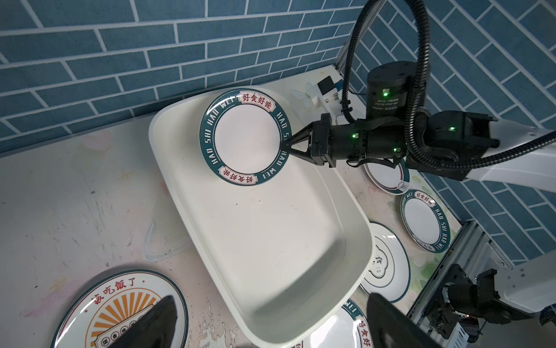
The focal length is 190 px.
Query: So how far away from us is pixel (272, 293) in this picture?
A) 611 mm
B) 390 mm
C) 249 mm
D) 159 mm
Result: B) 390 mm
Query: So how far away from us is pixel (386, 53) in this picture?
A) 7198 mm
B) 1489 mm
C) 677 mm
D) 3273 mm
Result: C) 677 mm
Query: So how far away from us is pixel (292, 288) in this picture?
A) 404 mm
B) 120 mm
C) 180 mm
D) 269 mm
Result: A) 404 mm
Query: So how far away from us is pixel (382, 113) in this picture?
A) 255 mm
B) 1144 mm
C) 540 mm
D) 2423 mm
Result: A) 255 mm
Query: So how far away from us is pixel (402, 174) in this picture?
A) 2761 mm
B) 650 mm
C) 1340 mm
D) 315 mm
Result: B) 650 mm
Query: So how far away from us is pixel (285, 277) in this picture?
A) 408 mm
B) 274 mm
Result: A) 408 mm
